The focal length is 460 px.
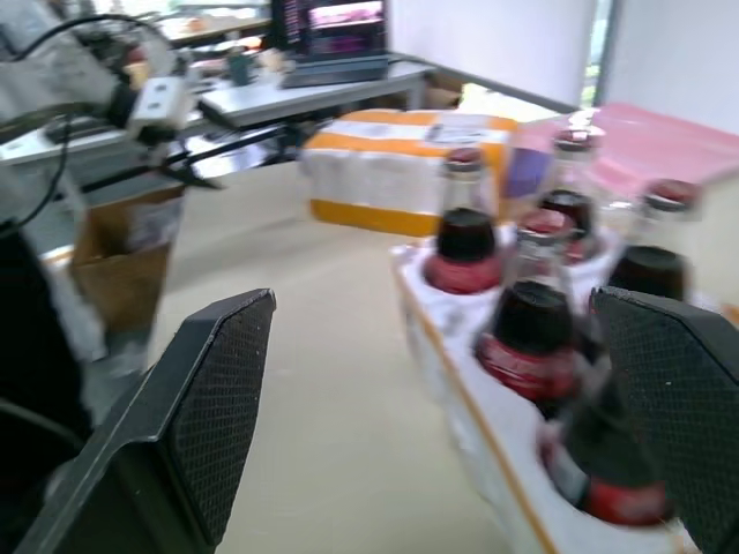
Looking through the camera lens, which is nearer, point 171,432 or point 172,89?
point 171,432

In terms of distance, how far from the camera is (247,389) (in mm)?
82

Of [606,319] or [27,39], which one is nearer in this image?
[606,319]

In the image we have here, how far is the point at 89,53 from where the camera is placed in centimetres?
42.6

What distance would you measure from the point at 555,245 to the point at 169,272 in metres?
0.484

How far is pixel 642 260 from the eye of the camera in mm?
251

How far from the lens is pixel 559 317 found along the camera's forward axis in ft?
0.769

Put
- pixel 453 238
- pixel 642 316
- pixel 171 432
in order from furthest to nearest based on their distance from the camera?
pixel 453 238 → pixel 642 316 → pixel 171 432

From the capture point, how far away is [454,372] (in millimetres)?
268

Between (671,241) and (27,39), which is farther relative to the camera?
(27,39)

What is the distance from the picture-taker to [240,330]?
3.23 inches

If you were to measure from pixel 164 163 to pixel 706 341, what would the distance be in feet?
1.799

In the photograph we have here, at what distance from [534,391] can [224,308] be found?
0.209 m

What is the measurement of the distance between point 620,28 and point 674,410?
1049mm

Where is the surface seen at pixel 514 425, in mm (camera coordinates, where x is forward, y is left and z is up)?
(233, -77, -76)

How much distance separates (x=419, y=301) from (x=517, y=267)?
0.320 feet

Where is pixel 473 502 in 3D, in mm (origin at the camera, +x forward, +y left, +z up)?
(296, -72, -148)

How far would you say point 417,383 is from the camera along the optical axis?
15.13 inches

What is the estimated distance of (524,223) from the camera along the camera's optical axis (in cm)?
22.8

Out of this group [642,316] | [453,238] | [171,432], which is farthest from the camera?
[453,238]

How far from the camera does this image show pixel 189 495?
6.1cm

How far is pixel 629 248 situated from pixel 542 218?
0.064 metres

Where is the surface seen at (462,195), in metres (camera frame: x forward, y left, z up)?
(0.303, -0.065, 0.054)
